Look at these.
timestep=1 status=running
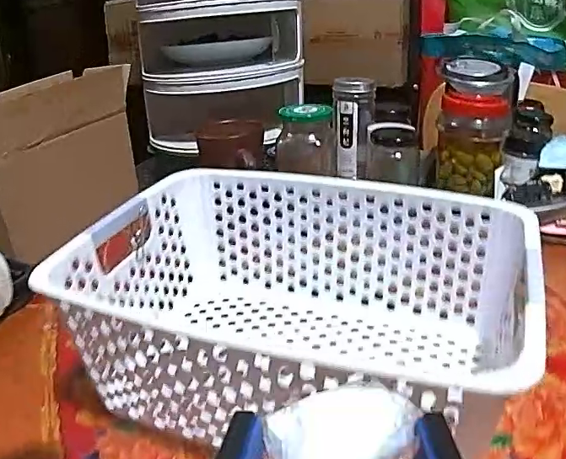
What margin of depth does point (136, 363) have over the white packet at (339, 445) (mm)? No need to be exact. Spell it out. one hundred fifty-two millimetres
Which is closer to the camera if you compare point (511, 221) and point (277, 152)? point (511, 221)
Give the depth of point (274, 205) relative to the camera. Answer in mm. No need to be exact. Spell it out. four hundred two millimetres
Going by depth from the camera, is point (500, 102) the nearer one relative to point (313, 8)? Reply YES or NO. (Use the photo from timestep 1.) YES
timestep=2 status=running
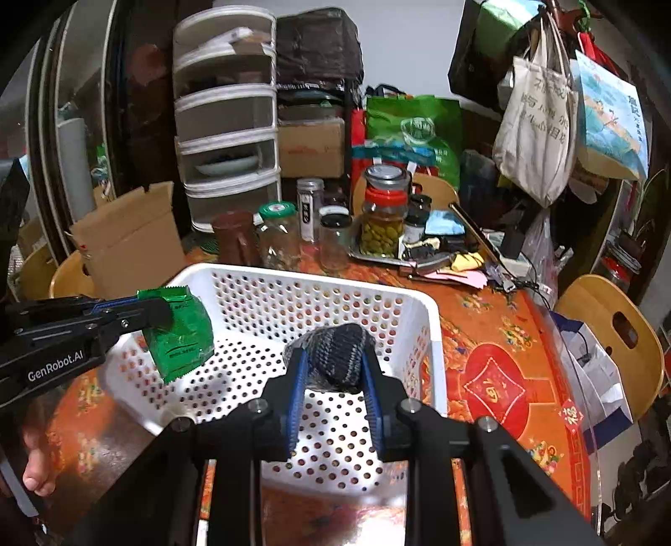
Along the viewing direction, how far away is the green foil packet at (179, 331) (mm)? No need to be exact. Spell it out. one hundred fifty-eight millimetres
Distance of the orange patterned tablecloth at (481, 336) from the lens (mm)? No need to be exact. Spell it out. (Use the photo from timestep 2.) three hundred thirty-eight millimetres
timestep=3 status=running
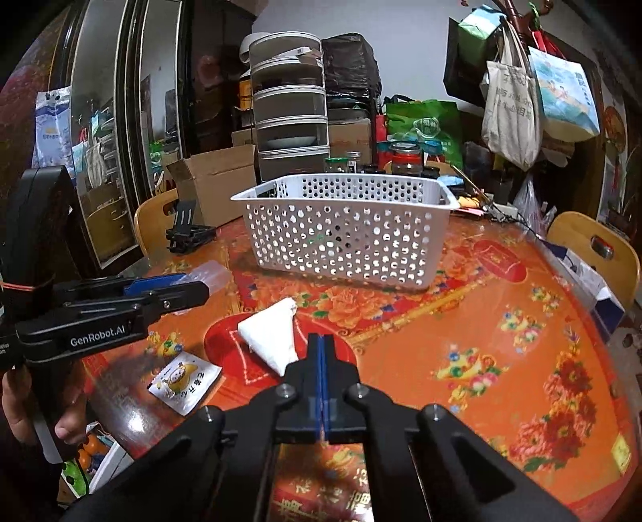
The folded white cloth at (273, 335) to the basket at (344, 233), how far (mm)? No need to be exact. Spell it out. one hundred thirty-one millimetres
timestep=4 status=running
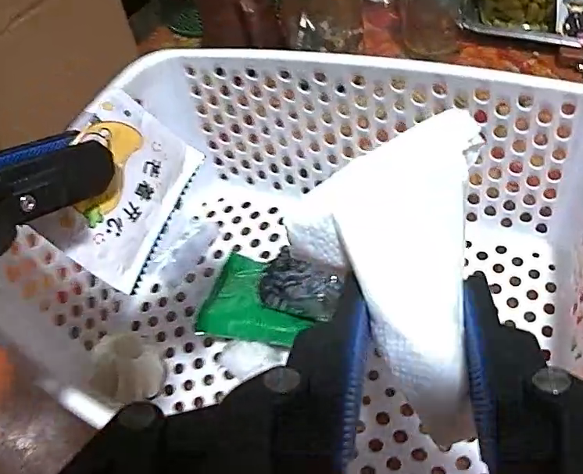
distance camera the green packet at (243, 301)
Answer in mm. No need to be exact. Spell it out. two hundred fifty-eight millimetres
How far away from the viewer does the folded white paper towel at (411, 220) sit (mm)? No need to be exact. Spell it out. one hundred fourteen millimetres
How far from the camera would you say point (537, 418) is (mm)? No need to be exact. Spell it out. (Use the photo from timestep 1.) two hundred ninety-five millimetres
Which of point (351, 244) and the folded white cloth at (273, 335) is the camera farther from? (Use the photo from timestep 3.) point (351, 244)
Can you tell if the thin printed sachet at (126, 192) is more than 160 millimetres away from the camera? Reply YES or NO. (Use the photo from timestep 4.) YES
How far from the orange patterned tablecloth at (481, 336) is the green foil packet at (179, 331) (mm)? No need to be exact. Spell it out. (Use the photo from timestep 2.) three hundred seventy-nine millimetres
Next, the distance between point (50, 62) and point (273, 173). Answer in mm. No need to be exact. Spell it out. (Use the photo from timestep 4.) two hundred ninety-one millimetres
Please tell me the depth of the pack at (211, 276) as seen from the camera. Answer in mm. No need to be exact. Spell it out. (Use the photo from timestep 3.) one hundred seventy-six millimetres
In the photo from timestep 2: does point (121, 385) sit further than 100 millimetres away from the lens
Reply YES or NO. YES
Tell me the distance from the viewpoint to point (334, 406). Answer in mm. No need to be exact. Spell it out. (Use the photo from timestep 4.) seventy-nine millimetres
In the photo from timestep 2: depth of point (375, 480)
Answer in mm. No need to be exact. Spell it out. one hundred eighty-six millimetres
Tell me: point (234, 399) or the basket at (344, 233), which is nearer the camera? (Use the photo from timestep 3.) point (234, 399)
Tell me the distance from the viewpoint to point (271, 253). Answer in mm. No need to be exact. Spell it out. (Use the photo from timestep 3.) three hundred twenty millimetres
